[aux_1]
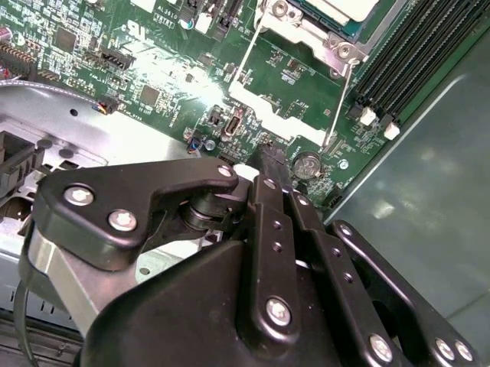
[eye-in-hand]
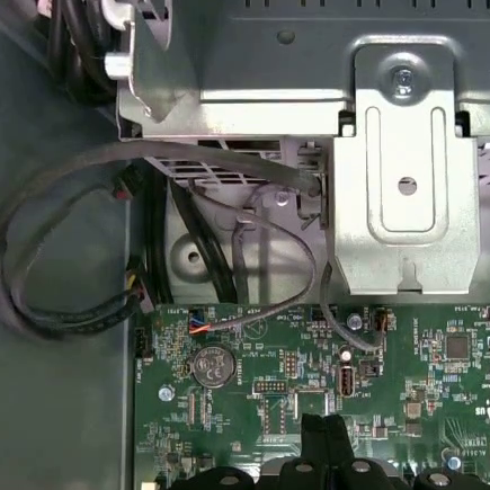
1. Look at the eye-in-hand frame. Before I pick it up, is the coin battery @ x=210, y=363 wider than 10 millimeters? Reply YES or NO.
YES.
